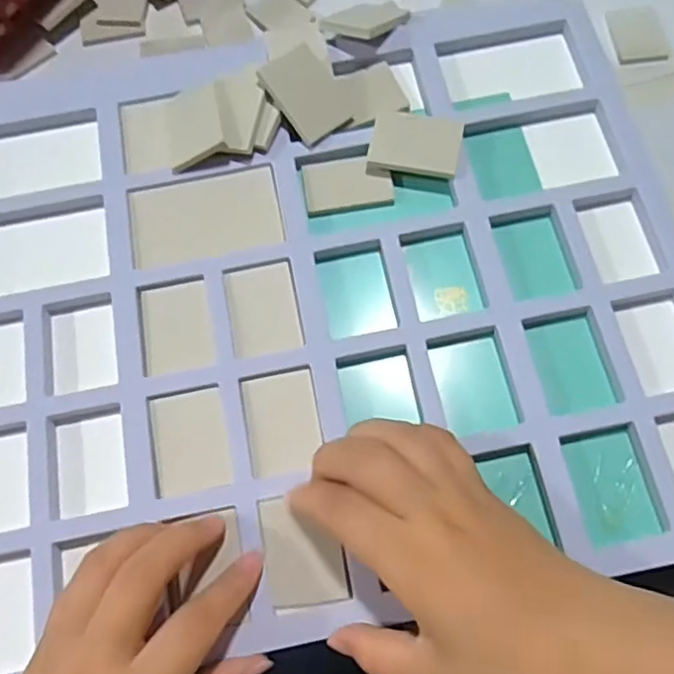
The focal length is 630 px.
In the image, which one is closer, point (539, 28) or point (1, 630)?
point (1, 630)

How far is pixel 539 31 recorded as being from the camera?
42.1 centimetres

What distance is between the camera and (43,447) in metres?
0.338

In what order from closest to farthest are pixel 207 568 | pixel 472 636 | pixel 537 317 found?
pixel 472 636, pixel 207 568, pixel 537 317

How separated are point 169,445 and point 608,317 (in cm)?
24.6

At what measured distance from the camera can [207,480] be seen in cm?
32.5

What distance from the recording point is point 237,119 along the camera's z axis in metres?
0.379

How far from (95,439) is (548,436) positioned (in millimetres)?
241

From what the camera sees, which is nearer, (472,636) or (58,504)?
(472,636)

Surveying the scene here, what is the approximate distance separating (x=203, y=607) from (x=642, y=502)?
0.716ft

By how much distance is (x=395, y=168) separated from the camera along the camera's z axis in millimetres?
383

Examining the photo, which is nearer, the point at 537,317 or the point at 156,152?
the point at 537,317

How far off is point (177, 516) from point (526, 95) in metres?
0.332

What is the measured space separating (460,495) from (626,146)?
252mm

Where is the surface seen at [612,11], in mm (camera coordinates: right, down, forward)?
(233, -276, 529)

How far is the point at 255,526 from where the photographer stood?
321mm

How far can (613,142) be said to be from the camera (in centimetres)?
39.1

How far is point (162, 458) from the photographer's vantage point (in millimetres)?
331

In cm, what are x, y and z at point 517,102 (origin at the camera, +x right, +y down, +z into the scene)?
(11.6, -15.1, 40.4)

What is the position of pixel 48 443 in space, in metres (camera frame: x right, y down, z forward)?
(-0.154, 0.057, 0.340)

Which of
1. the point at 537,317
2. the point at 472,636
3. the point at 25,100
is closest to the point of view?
the point at 472,636

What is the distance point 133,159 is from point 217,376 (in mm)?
152

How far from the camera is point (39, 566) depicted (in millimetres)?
318
